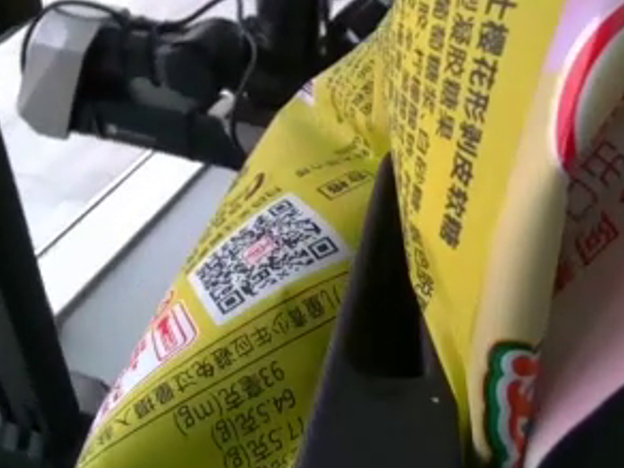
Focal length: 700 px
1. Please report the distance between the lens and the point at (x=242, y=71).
25.3 inches.
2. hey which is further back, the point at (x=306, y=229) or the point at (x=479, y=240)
The point at (x=306, y=229).
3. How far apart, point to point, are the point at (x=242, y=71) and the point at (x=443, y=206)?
23.4 inches.
